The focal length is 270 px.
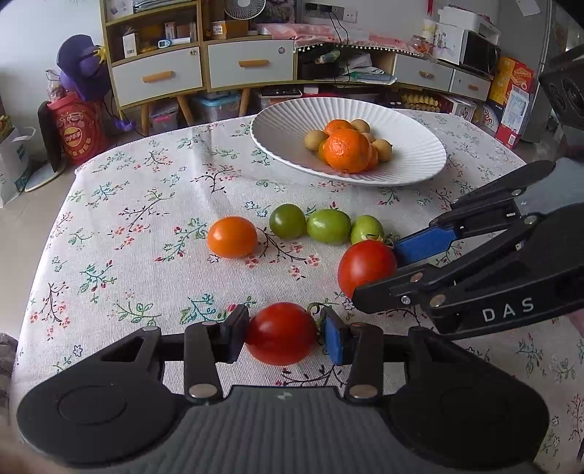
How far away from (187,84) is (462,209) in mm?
1116

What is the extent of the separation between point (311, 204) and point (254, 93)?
110.9 cm

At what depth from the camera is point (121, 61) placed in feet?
2.346

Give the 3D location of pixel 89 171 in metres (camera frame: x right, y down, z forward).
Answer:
(-0.267, -0.107, 0.292)

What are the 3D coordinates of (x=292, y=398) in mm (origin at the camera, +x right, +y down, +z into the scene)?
(2, 34, 56)

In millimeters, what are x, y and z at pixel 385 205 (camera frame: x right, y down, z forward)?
(95, -41, 239)

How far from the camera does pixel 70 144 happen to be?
877 mm

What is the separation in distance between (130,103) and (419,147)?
1.089 meters

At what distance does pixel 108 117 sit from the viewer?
1006mm

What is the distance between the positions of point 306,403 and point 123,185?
30.2cm

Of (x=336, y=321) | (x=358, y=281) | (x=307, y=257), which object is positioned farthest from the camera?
(x=307, y=257)

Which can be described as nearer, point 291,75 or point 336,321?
point 336,321

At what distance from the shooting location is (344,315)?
16.9cm

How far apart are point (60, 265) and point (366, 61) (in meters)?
1.435

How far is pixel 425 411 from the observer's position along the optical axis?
4.6 cm

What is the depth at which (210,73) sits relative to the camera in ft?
2.951

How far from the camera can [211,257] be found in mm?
200

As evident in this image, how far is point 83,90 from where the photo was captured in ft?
2.426

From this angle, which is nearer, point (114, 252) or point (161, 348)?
point (161, 348)

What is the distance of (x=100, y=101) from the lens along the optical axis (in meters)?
0.908

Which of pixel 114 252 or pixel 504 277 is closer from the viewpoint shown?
pixel 504 277

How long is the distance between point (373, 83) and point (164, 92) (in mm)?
944

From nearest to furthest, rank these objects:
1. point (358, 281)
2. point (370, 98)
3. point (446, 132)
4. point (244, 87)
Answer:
point (358, 281) → point (446, 132) → point (244, 87) → point (370, 98)
